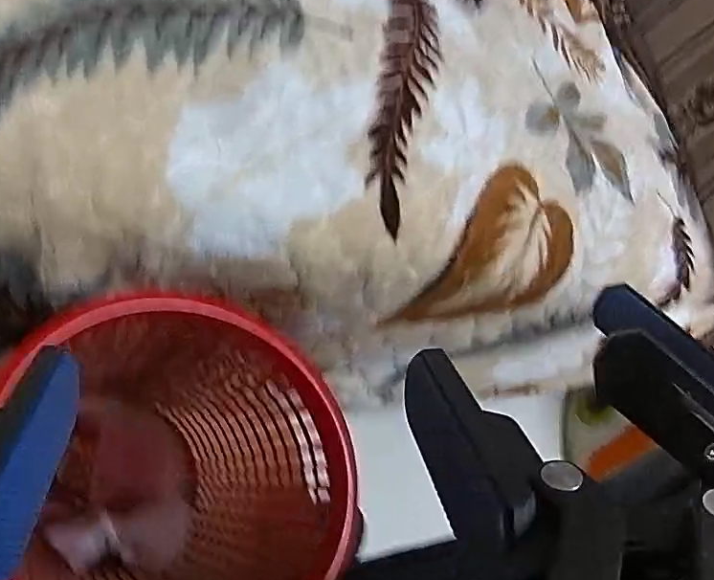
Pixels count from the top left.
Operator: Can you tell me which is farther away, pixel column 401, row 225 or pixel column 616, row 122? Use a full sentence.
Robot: Of pixel column 401, row 225 and pixel column 616, row 122, the one with the larger depth is pixel column 616, row 122.
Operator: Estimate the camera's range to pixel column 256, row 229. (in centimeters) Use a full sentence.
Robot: In this image, the depth of pixel column 256, row 229 is roughly 26.4 cm.
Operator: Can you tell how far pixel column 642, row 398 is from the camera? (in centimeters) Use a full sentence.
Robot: Relative to the camera, pixel column 642, row 398 sits at a depth of 13.3 cm.
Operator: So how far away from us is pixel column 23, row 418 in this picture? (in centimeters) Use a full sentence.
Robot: Pixel column 23, row 418 has a depth from the camera of 9.1 cm.
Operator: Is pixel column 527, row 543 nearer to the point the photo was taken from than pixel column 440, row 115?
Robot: Yes
